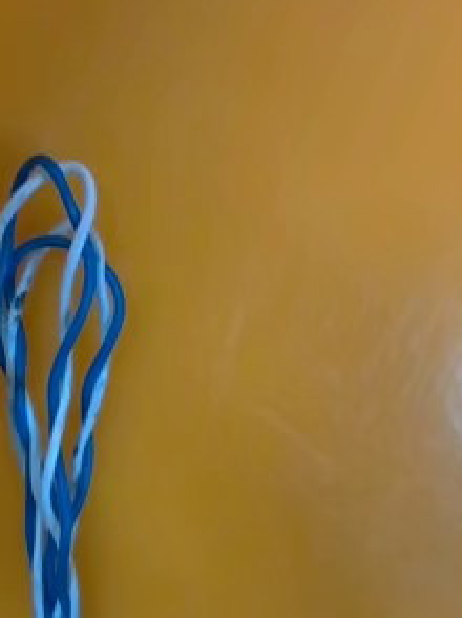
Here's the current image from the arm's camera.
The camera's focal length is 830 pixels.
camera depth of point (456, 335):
9.7 cm
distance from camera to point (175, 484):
9.4 cm
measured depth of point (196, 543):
9.5 cm
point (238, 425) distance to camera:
9.5 cm
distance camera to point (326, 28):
9.1 cm
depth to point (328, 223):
9.4 cm
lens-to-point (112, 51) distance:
8.8 cm
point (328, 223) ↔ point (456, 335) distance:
2.0 cm
